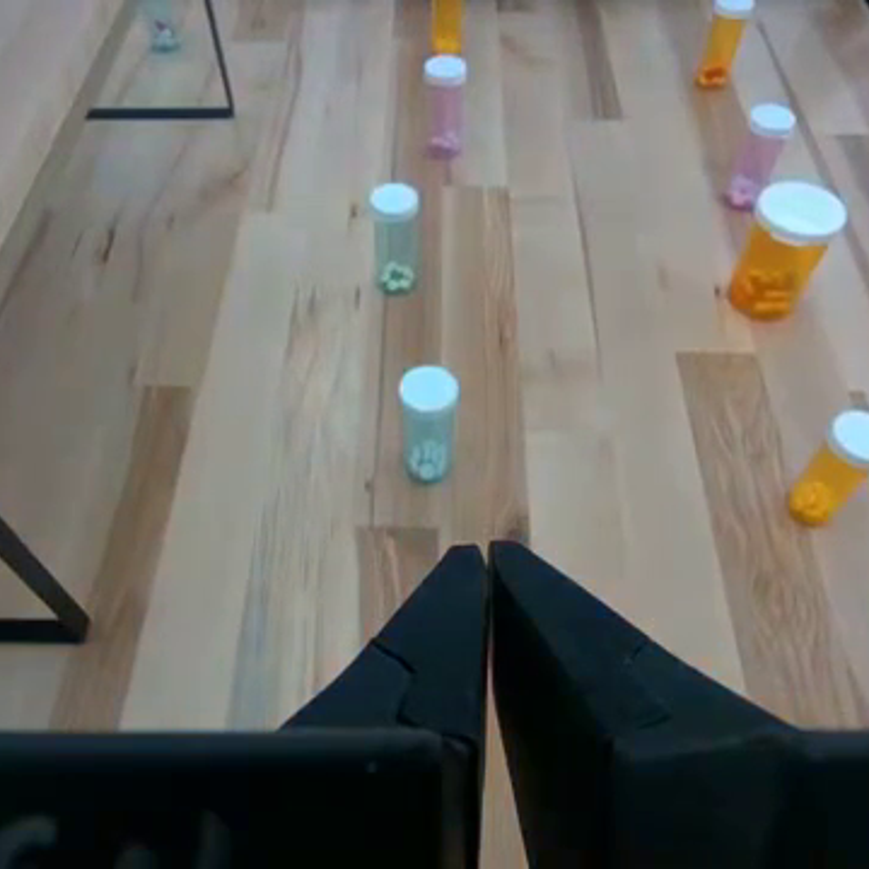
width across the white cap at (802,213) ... 4.5 cm
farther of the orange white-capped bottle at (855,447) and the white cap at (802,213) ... the white cap
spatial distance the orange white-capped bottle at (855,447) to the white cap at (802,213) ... 14.5 cm
